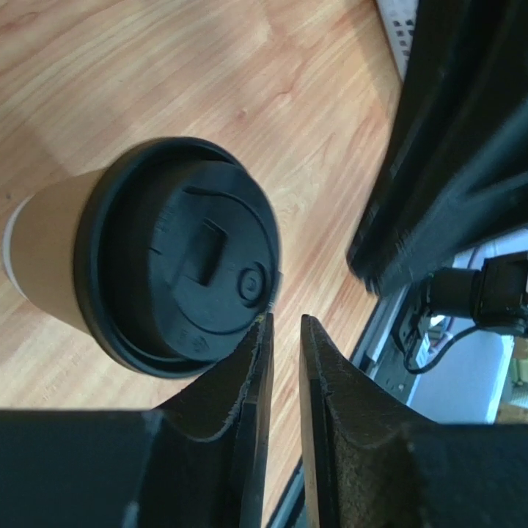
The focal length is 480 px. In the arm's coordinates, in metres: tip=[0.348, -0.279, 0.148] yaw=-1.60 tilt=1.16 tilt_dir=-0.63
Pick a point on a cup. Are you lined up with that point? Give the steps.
Cup: pixel (50, 247)
Going straight down, the gripper lands at: (213, 319)
Gap right in the image ≈ -0.036 m
Gap up in the image ≈ 0.025 m
Image right, in the arm's axes = (cos(yaw), sin(yaw)) = (cos(-1.60), sin(-1.60)) = (-0.029, -1.000)
Image up, in the arm's axes = (-sin(yaw), cos(yaw)) = (1.000, -0.029)
Move = gap right × image right + gap up × image up = -0.036 × (-0.029, -1.000) + 0.025 × (1.000, -0.029) = (0.026, 0.035) m
Target = tip + move = (0.348, -0.279) + (0.026, 0.035) = (0.374, -0.244) m
Distance to move = √(0.026² + 0.035²) = 0.044 m
Lined up (within 0.02 m)? 0.044 ≥ 0.02, so no
